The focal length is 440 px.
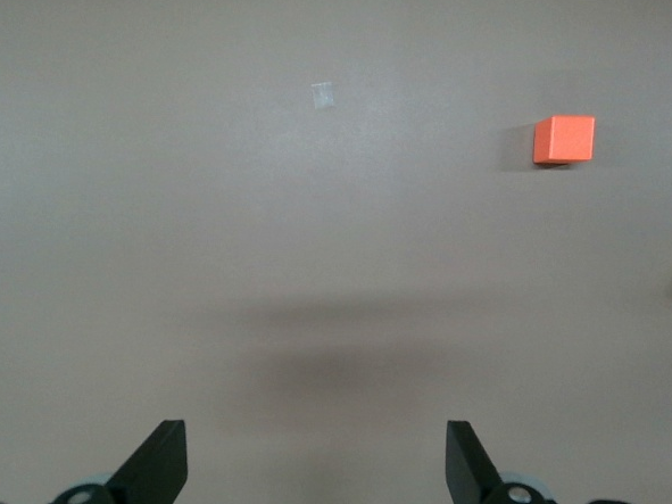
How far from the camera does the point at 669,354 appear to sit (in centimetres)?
57.0

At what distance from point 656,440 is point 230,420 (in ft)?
1.925

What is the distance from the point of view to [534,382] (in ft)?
1.905

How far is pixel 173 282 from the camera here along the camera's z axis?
1.916ft

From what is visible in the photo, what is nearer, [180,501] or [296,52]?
[296,52]

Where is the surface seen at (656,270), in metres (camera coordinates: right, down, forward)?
(0.417, 0.024, 0.559)

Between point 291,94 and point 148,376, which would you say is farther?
point 148,376

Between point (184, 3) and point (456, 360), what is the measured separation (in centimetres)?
56.5

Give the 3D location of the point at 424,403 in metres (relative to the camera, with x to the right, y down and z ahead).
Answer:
(0.120, 0.205, 0.589)

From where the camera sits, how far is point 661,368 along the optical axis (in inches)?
22.53

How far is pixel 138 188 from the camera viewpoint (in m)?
0.572

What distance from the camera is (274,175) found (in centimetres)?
56.4

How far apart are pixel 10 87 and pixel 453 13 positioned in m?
0.557

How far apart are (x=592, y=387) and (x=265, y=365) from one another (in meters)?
0.443

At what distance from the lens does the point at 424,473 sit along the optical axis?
1.972 feet

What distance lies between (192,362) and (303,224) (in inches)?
9.45

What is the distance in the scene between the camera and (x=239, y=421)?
602 mm

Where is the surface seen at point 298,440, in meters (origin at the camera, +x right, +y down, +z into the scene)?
(-0.052, 0.261, 0.602)

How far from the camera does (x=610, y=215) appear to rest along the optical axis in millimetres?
553

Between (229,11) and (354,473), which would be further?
(354,473)

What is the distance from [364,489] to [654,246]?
1.663ft
